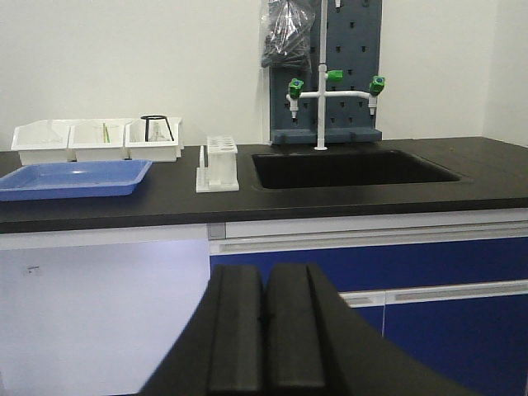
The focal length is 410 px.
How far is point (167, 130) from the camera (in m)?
1.33
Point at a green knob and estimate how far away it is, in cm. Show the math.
Pixel: (376, 86)
Opposite edges: (373, 95), (381, 77)
Size in the image = sqrt((381 - 373)^2 + (95 - 77)^2) = 20 px
Actual size ≈ 5.4 cm
Depth = focal length * actual size / size in the image = 410 * 5.4 / 20 = 110.7 cm
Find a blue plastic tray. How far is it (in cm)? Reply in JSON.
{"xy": [97, 177], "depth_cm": 108.2}
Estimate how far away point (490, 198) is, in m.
0.88
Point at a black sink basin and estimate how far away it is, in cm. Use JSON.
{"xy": [318, 169], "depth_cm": 135.4}
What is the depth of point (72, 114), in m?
1.45
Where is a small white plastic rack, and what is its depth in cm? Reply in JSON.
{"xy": [217, 177], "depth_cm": 95.7}
